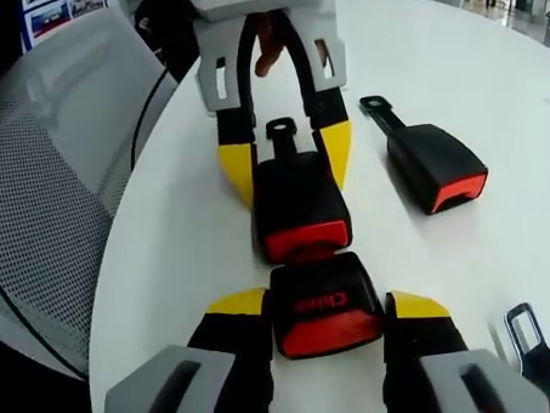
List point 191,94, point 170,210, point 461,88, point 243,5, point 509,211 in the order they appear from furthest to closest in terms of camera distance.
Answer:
point 191,94 > point 461,88 > point 170,210 > point 509,211 > point 243,5

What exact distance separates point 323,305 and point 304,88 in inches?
5.30

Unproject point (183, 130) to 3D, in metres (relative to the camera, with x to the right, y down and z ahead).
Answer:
(-0.113, -0.088, 0.289)

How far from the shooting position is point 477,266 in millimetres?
120

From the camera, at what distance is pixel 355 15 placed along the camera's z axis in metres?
0.622

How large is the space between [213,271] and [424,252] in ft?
0.441

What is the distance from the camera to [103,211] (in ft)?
0.806

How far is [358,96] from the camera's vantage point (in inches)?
10.65

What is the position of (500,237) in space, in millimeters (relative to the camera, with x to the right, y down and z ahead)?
(153, 27, 125)

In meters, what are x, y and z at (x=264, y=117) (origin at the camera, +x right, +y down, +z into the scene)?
(-0.014, -0.098, 0.273)

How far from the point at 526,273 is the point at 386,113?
19.6 cm

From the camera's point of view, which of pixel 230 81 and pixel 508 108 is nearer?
pixel 230 81

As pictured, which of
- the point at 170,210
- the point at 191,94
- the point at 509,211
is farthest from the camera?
the point at 191,94

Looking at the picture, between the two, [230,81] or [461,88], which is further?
[461,88]

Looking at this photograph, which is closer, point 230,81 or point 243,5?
point 243,5

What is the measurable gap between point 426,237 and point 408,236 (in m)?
0.013

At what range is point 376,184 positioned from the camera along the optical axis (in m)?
0.181

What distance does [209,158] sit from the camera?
0.240 metres

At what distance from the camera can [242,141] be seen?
16.3cm

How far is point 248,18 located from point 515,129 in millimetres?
304

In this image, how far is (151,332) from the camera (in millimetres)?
138

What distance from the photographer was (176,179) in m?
0.230

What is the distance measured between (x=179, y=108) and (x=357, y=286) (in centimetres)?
33.9
